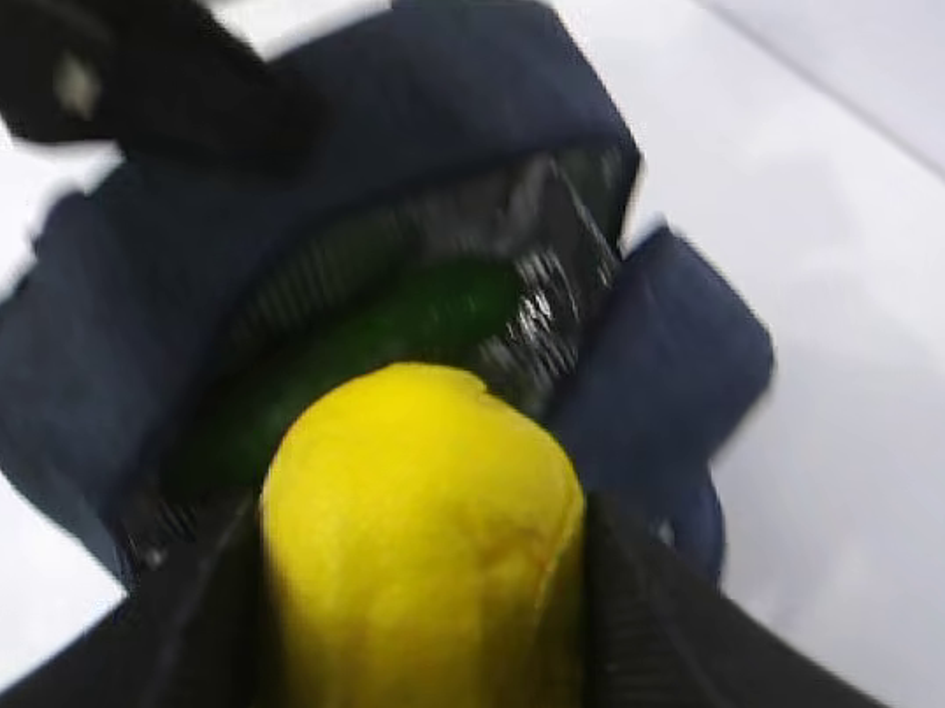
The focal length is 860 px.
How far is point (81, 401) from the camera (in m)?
0.230
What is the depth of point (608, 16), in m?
0.589
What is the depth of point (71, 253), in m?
0.237
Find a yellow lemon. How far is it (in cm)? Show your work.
Position in the image: (424, 512)
Edge pixels: (267, 591), (579, 599)
Span in pixels = sqrt((579 - 267)^2 + (599 - 591)^2) = 312 px
True span: about 3.8 cm
Distance from the camera = focal length * true span / span in pixels = 860 * 3.8 / 312 = 10.5 cm
